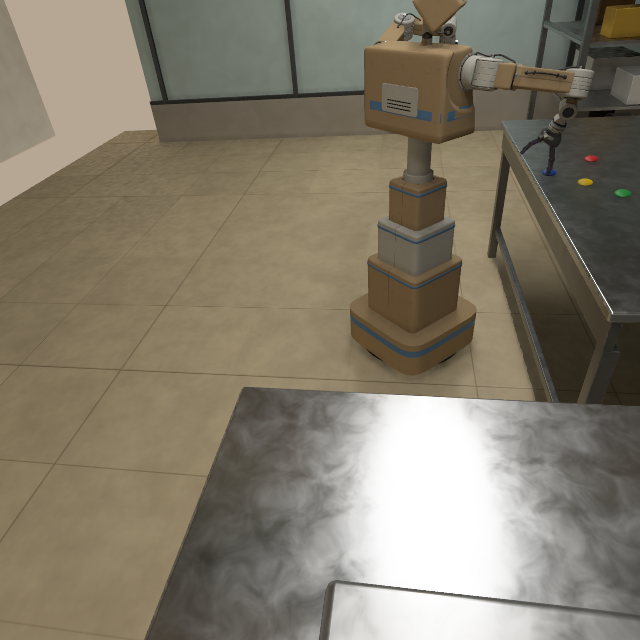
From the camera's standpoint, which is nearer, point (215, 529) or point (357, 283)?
point (215, 529)

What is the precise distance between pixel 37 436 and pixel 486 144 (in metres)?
4.82

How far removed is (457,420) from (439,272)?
1.35 metres

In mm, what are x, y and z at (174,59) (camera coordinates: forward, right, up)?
(5570, -1668, 2986)

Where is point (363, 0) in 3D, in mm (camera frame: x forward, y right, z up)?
(4973, 445, 3270)

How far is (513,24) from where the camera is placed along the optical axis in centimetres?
490.8

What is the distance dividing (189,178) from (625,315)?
4.48 meters

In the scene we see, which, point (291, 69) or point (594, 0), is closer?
point (594, 0)

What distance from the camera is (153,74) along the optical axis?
5.70 metres

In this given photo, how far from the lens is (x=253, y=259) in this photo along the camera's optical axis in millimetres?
3435

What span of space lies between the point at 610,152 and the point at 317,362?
66.22 inches

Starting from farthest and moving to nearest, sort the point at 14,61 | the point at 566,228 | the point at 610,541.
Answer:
the point at 14,61
the point at 566,228
the point at 610,541

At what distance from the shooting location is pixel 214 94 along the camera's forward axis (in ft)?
18.81

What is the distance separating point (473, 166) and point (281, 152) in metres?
2.09

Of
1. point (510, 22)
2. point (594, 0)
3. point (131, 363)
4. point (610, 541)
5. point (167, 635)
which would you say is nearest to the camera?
point (167, 635)

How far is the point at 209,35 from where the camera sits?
537.1cm

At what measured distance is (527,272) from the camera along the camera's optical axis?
3028mm

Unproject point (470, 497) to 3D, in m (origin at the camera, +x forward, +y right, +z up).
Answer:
(0.808, 0.250, -0.295)

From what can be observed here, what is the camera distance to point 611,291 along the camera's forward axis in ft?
4.39

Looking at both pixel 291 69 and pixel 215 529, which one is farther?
pixel 291 69

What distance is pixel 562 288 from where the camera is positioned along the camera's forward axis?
285.9cm

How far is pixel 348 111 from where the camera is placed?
18.342 feet

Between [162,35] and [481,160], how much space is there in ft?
12.40
